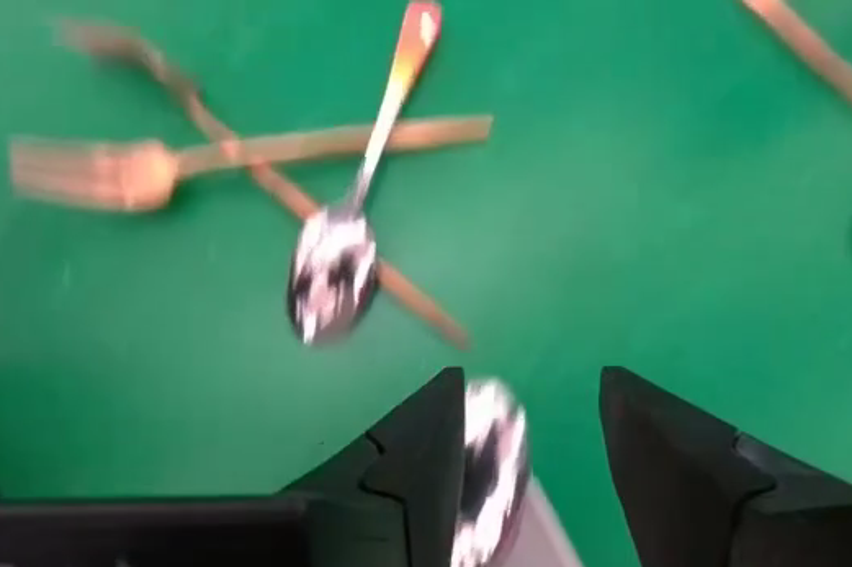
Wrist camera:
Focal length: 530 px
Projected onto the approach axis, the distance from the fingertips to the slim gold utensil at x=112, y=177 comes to 5.1 inches.
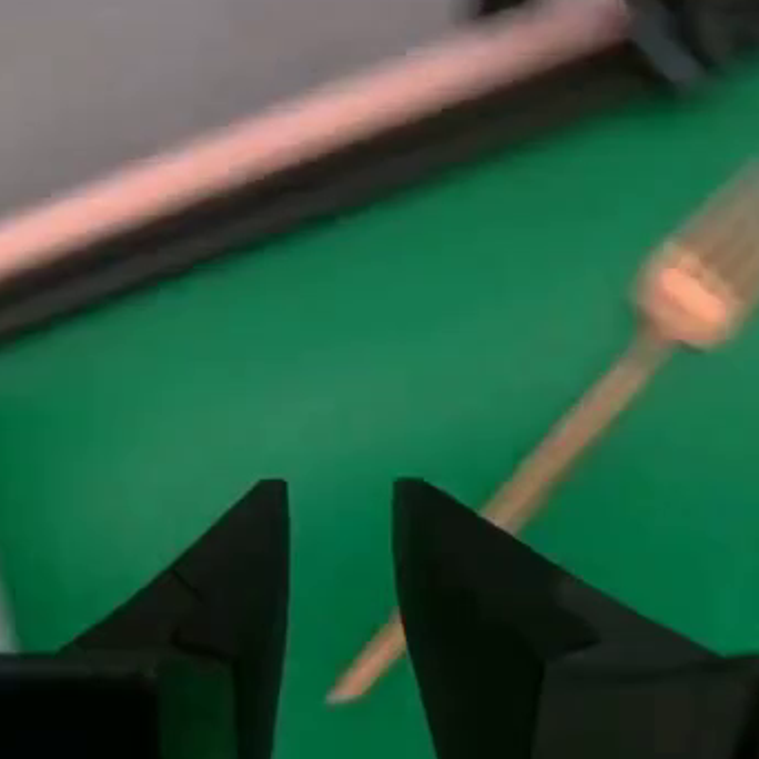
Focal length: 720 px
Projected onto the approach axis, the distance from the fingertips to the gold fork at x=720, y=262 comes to 4.2 inches.
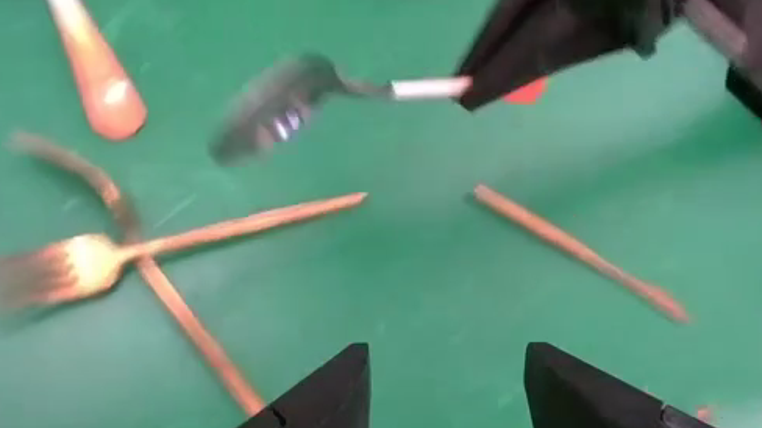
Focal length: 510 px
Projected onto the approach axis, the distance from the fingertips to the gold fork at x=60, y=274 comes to 4.5 inches.
